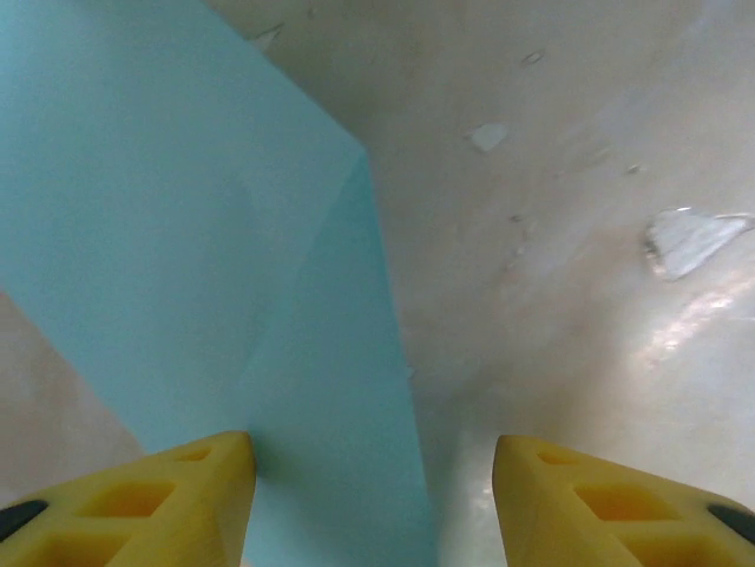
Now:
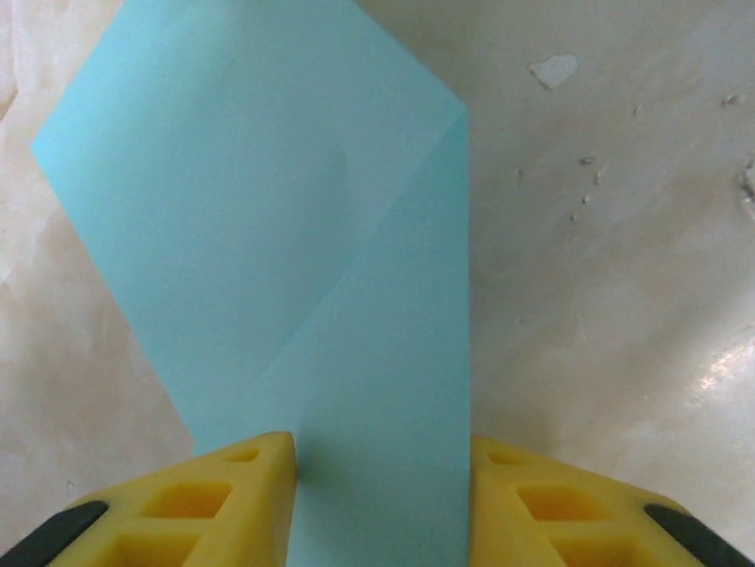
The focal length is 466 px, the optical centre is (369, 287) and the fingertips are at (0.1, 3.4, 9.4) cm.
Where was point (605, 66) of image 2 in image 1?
[529, 136]
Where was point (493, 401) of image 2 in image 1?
[444, 432]
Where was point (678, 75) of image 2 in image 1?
[591, 146]
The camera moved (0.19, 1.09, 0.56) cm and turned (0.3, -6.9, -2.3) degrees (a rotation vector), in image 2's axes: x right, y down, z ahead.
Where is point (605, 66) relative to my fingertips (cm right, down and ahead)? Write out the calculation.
Match in image 1: (529, 136)
Lens distortion: small
Without the rotation = (529, 136) rotated by (-0.3, 6.9, 2.3) degrees = (601, 139)
Disparity in y = 139 - 66 = 73 px
Pixels from centre = 139 - 287 = -148 px
Depth = (focal length · move down - pixels from centre · move ahead) / disparity = (466 · 1.09 - (-148) · 0.56) / 73 = (507.94 - (-82.88)) / 73 = 590.82 / 73 = 8.1 cm
Right of the camera = (x - centre x) · depth / focal length = (605 - 369) · 8.1 / 466 = 4.1 cm
Down from the camera = (y - centre y) · depth / focal length = (66 - 287) · 8.1 / 466 = -3.8 cm
From the fingertips = (right, down, depth) - fingertips = (4.1, -3.8, 8.1) - (0.1, 3.4, 9.4) = (4.0, -7.2, -1.3) cm
Between the fingers? no
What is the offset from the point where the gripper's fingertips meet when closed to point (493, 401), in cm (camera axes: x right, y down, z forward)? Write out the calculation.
Match in image 1: (444, 432)
Lens distortion: small
Without the rotation = (444, 432) rotated by (-0.3, 6.9, 2.3) degrees = (497, 443)
Disparity in y = 443 - 401 = 42 px
Pixels from centre = 443 - 287 = 156 px
Depth = (focal length · move down - pixels from centre · move ahead) / disparity = (466 · 1.09 - 156 · 0.56) / 42 = (507.94 - 87.36) / 42 = 420.58 / 42 = 10.0 cm
Right of the camera = (x - centre x) · depth / focal length = (493 - 369) · 10.0 / 466 = 2.7 cm
Down from the camera = (y - centre y) · depth / focal length = (401 - 287) · 10.0 / 466 = 2.4 cm
From the fingertips = (right, down, depth) - fingertips = (2.7, 2.4, 10.0) - (0.1, 3.4, 9.4) = (2.6, -1.0, 0.6) cm
Between the fingers? maybe
